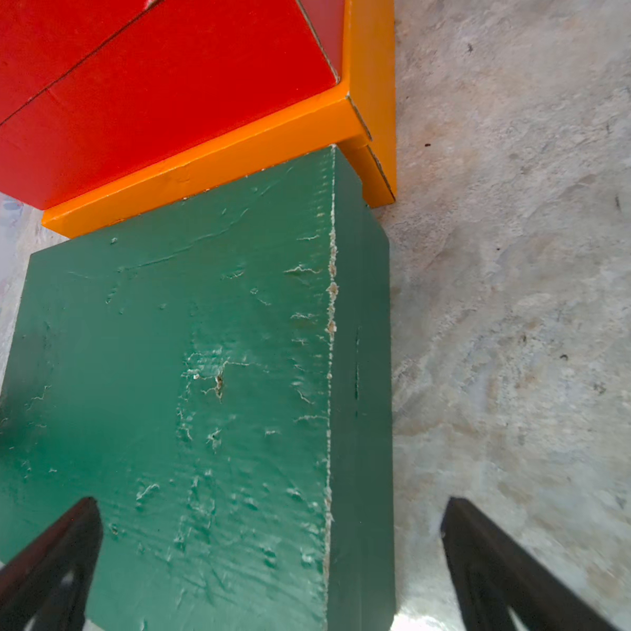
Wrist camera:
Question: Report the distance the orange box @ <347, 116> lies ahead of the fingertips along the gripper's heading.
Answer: 16.8 cm

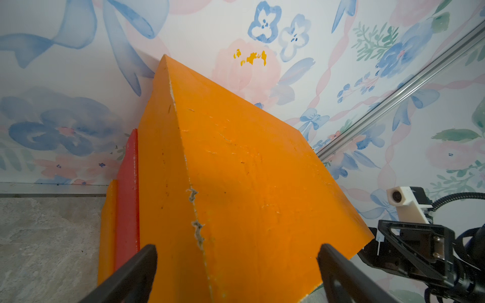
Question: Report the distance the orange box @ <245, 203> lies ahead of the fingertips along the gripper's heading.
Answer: 4.2 cm

